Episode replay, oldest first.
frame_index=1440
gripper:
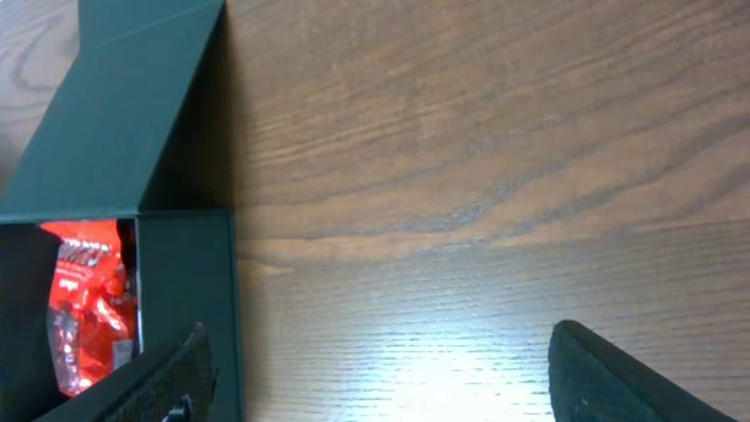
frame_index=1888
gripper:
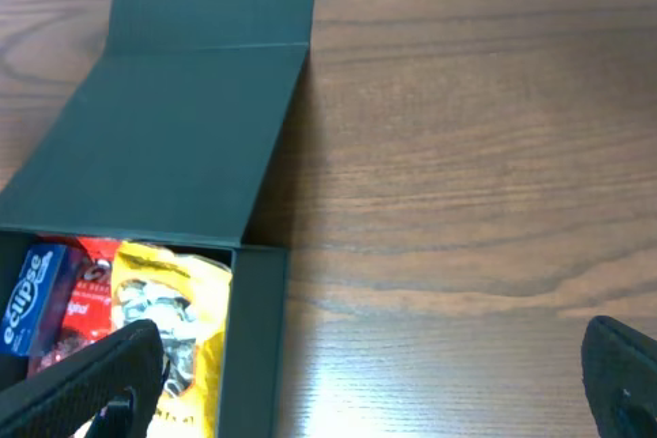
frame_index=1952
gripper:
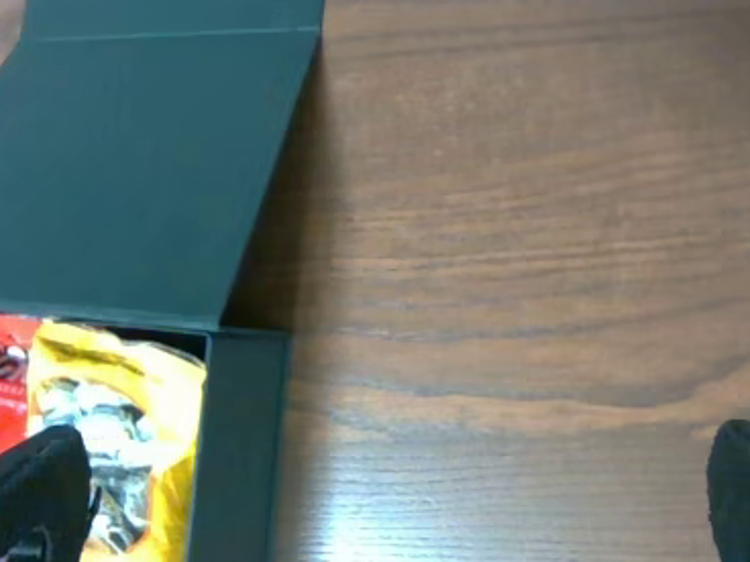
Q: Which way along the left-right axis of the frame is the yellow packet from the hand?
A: Left
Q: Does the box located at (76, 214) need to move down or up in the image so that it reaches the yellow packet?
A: Down
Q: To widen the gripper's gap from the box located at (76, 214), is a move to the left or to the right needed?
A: Right
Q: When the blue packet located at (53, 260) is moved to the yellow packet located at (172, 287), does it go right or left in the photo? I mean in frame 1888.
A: Right
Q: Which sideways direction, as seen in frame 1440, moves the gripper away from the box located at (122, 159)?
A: Right
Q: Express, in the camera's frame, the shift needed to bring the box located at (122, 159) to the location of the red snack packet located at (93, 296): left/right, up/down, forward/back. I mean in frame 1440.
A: Left: 4.8 cm, then down: 10.6 cm, then forward: 4.5 cm
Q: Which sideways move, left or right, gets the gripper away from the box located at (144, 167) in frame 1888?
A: Right
